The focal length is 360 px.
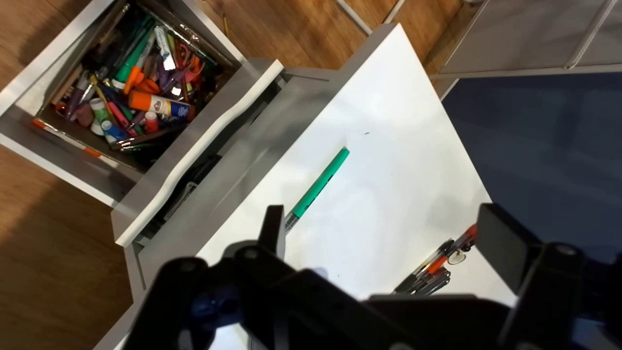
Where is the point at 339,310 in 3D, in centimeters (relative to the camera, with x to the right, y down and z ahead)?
(0.6, 3.1, 8.3)

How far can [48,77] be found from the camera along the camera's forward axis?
55.4 centimetres

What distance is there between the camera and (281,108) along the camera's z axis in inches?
18.29

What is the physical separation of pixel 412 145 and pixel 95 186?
0.460 meters

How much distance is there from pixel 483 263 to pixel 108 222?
931 millimetres

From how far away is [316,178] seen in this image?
15.47 inches

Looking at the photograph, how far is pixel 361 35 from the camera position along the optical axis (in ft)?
3.962

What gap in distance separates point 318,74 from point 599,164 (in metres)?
0.782

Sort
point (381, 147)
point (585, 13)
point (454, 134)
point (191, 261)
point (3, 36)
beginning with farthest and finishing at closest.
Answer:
point (585, 13), point (3, 36), point (454, 134), point (381, 147), point (191, 261)

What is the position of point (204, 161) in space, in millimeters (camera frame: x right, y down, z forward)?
(-170, -25, 556)

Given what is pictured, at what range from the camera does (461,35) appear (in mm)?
1335

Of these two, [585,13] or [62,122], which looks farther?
[585,13]

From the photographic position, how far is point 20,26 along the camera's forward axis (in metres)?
0.777

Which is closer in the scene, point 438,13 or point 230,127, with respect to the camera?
point 230,127

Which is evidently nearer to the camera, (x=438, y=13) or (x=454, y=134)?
(x=454, y=134)

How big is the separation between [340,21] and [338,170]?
90.1cm

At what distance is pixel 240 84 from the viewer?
0.522m

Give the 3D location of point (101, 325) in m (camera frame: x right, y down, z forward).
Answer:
(-0.627, 0.440, 1.055)

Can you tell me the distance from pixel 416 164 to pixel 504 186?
669 millimetres

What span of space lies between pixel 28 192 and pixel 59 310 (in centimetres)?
35.0

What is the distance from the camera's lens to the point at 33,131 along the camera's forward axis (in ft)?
1.758

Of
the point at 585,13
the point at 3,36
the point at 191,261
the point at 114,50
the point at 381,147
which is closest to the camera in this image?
the point at 191,261

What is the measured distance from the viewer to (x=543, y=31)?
39.81 inches
